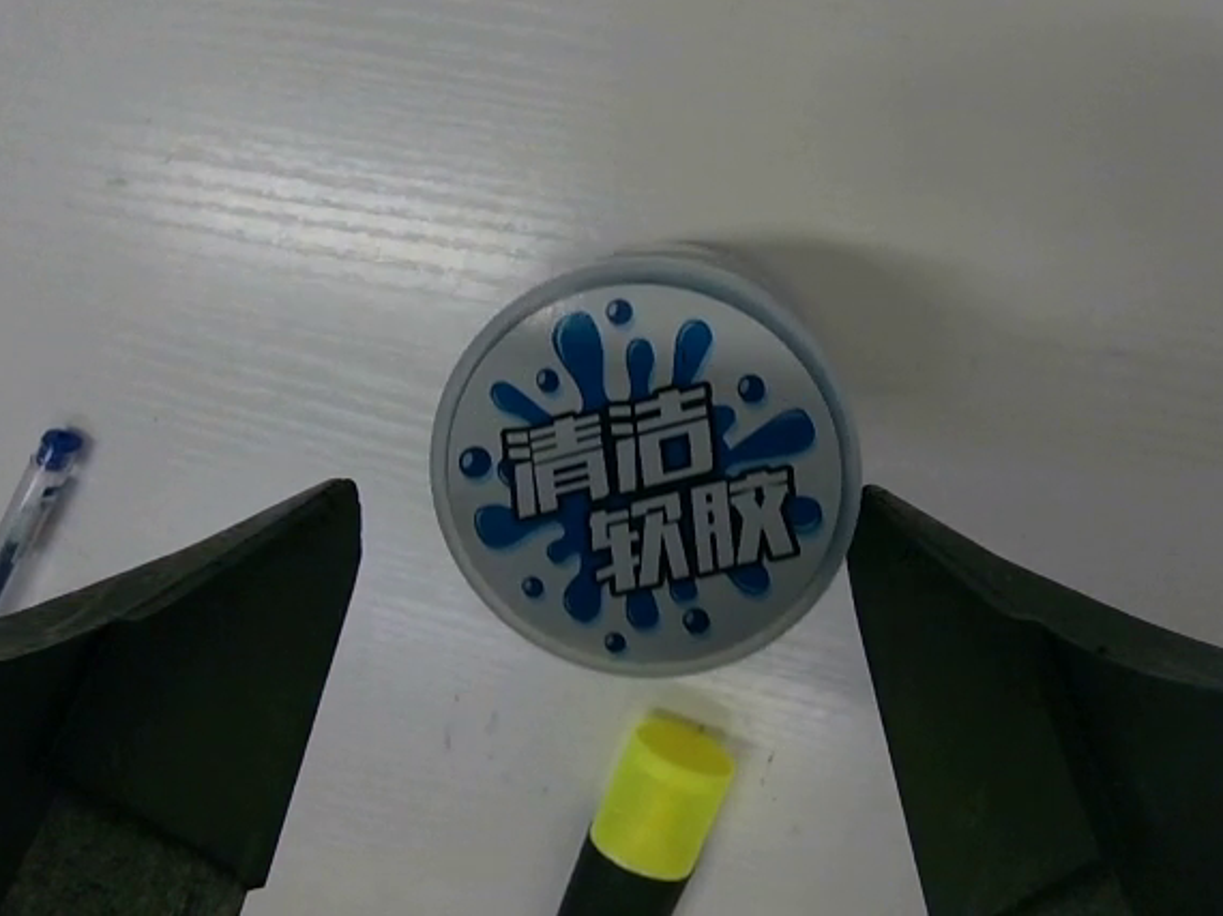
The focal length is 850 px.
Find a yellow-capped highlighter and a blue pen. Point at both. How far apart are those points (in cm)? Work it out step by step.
Yellow-capped highlighter: at (659, 809), depth ≈ 19.7 cm
Blue pen: at (48, 466), depth ≈ 20.8 cm
Offset in the image plane ≈ 17.2 cm
Depth offset = 20.8 - 19.7 = 1.1 cm
Total distance = √(offset in the image plane² + depth offset²) = √(17.2² + 1.1²) = 17.2 cm
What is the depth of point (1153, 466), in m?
0.183
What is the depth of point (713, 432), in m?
0.121
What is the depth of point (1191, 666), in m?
0.072
